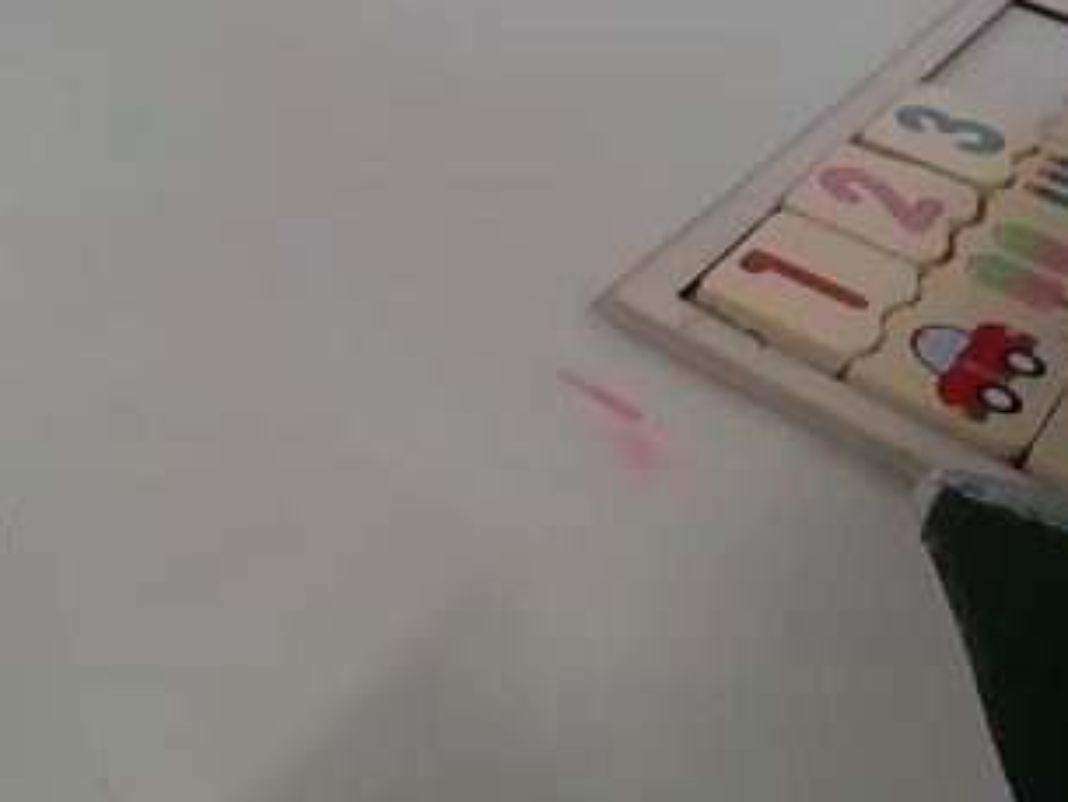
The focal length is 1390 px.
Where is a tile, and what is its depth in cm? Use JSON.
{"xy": [803, 288], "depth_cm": 23.1}
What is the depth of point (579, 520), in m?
0.19
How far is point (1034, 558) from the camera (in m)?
0.09
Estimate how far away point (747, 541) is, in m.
0.19
